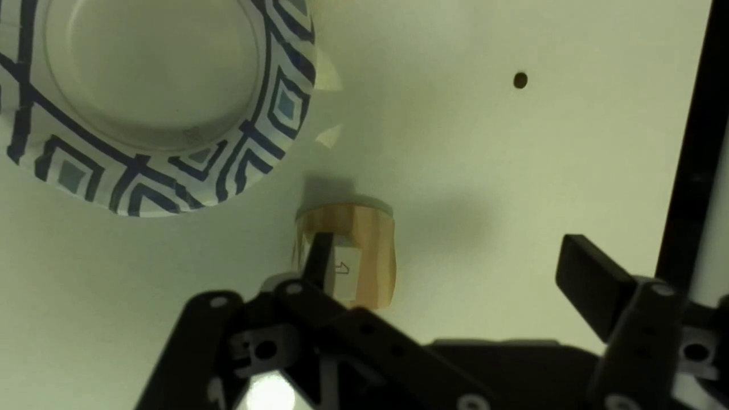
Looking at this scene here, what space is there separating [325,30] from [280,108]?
6.0 centimetres

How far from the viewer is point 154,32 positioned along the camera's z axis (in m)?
0.212

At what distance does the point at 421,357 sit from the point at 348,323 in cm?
1.9

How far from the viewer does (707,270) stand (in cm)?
33.9

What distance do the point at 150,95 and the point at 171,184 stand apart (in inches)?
2.06

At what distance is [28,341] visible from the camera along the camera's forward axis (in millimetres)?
232

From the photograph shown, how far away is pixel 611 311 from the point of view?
12.7 cm

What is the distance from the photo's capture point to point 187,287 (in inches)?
9.69

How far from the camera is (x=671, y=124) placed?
0.297 meters

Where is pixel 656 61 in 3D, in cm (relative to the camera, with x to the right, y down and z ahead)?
(19.6, -9.9, 28.3)

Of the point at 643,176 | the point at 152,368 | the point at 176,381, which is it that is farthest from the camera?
the point at 643,176

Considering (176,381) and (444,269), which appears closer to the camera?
(176,381)

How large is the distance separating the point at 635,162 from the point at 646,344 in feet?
0.843

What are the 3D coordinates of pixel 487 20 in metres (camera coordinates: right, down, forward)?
(0.072, -0.112, 0.251)

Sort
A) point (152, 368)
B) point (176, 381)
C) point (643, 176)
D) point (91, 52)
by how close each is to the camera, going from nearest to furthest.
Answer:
1. point (176, 381)
2. point (91, 52)
3. point (152, 368)
4. point (643, 176)

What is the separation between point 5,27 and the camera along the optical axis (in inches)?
7.17

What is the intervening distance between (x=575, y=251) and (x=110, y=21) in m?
0.234

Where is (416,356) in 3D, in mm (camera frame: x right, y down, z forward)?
(10, 29, 82)

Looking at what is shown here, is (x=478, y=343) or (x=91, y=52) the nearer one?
(x=478, y=343)

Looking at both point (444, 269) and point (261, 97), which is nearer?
point (261, 97)

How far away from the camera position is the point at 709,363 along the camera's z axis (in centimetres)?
11.2

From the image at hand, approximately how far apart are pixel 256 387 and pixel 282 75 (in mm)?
195

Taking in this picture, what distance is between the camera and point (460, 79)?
25.6 cm
